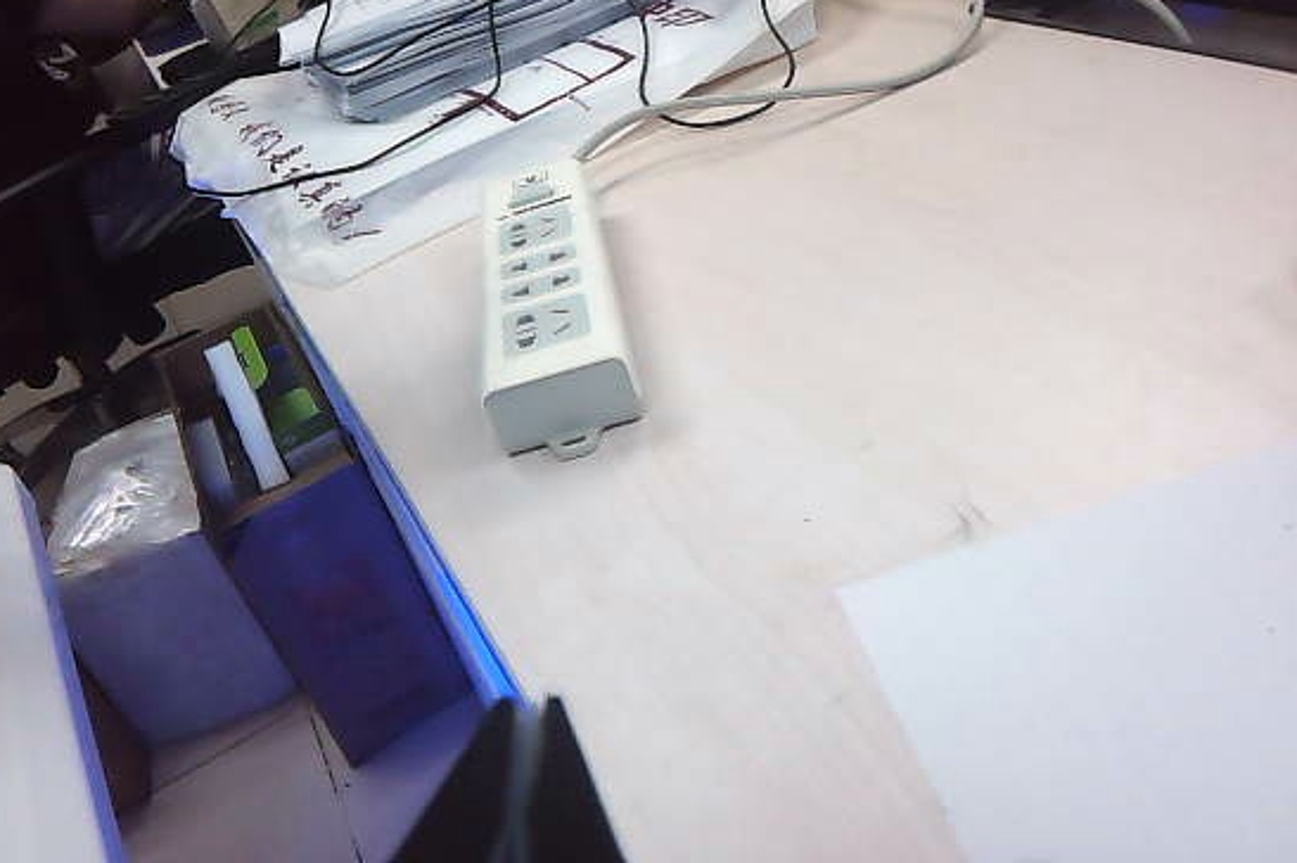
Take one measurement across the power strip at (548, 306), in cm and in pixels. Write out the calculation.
Physical size ≈ 5.4 cm
Edges: (484, 323), (615, 289)
Apparent size = √((615 - 484)² + (323 - 289)²) = 135 px
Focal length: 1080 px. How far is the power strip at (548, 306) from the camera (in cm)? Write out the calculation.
Distance from the camera = focal length · physical size / apparent size = 1080 · 5.4 / 135 = 43.2 cm
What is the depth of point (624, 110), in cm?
66.0
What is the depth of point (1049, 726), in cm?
26.2
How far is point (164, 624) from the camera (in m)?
1.201
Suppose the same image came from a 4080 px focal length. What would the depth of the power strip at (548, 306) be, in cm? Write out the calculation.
Distance from the camera = focal length · physical size / apparent size = 4080 · 5.4 / 135 = 163.2 cm
